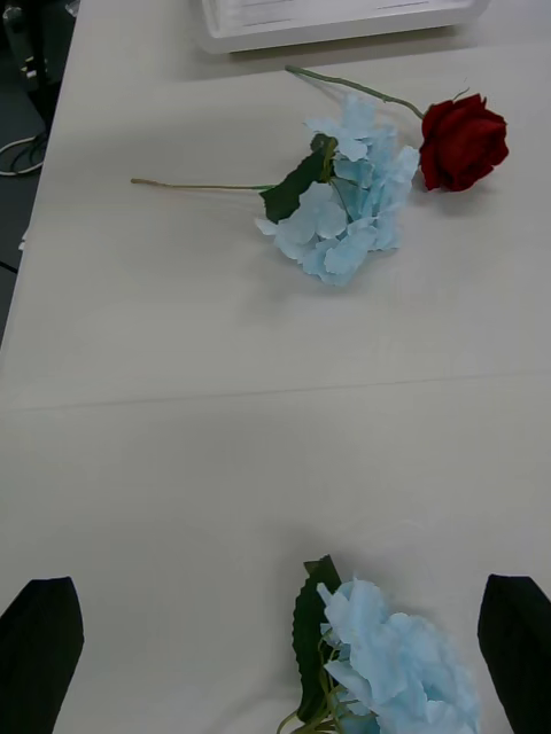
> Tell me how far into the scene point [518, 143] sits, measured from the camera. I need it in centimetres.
Point [518, 143] appears at a camera distance of 50 centimetres.
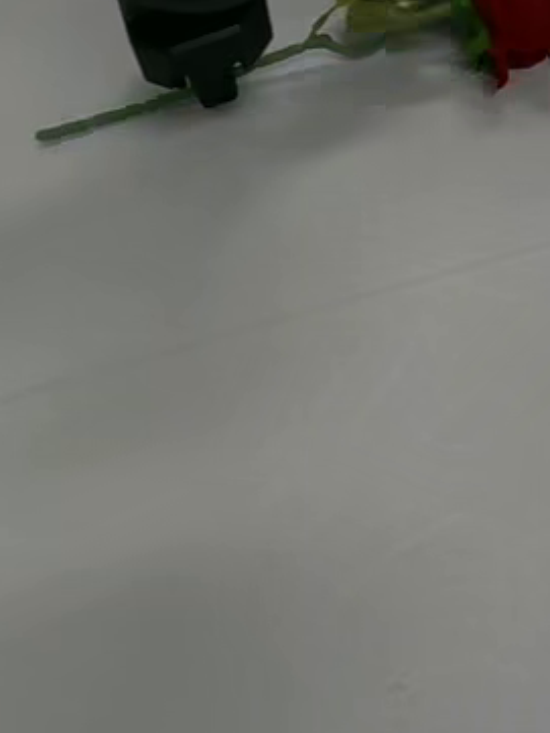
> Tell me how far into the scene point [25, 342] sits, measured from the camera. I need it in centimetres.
Point [25, 342] appears at a camera distance of 41 centimetres.
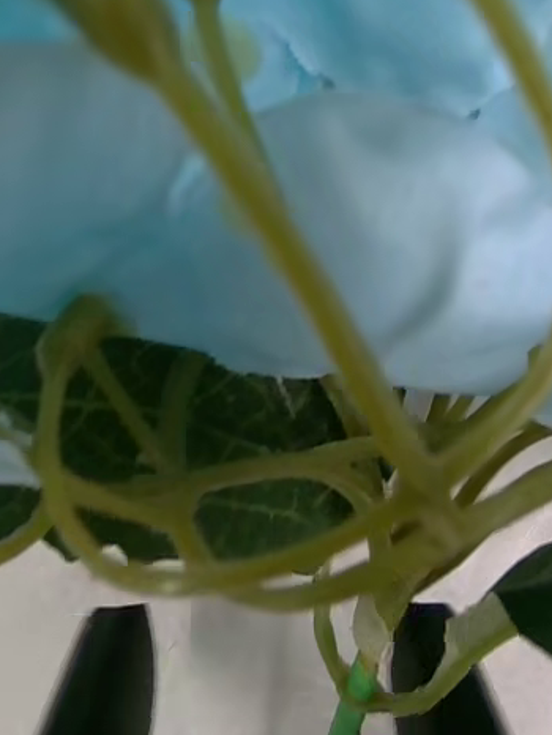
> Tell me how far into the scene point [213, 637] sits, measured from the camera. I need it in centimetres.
Point [213, 637] appears at a camera distance of 12 centimetres.
